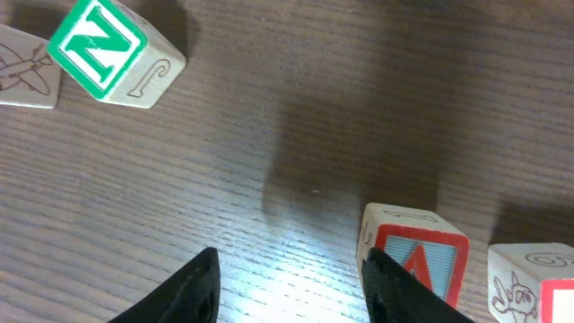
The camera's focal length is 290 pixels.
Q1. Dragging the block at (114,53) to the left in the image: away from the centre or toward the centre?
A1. away from the centre

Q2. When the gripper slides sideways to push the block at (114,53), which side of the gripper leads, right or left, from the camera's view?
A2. left

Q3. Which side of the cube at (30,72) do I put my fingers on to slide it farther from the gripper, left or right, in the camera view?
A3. right

